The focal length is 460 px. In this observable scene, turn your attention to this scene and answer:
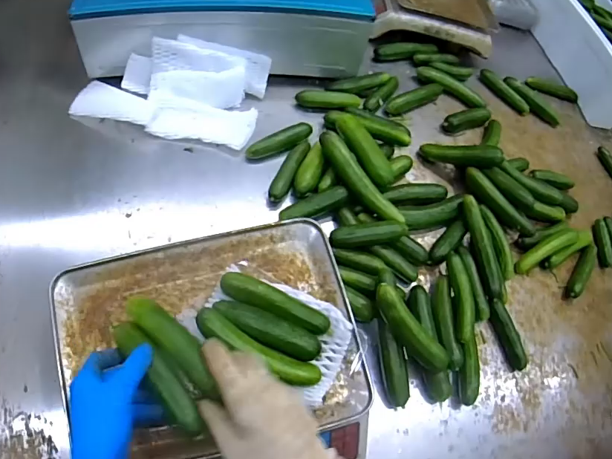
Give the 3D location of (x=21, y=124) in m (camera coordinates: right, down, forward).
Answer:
(-0.513, -0.216, 0.716)

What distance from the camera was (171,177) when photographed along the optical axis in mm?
689

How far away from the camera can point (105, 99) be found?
0.72 meters

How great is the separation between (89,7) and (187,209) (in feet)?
1.24

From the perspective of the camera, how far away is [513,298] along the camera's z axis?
2.348 ft

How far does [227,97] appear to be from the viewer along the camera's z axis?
2.485ft

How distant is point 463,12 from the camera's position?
905 mm

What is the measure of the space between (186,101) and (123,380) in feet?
1.71

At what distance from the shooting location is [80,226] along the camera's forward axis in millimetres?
627

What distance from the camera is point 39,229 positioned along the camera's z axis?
0.61 m

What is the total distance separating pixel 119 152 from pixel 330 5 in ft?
1.43

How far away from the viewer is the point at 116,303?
0.47 m

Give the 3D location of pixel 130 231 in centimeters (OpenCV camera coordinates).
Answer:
(-25.6, -0.1, 63.4)

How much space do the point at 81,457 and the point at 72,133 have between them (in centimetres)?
59.4

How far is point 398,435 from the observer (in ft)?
1.90

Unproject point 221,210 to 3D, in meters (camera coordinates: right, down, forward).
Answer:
(-0.126, -0.030, 0.679)
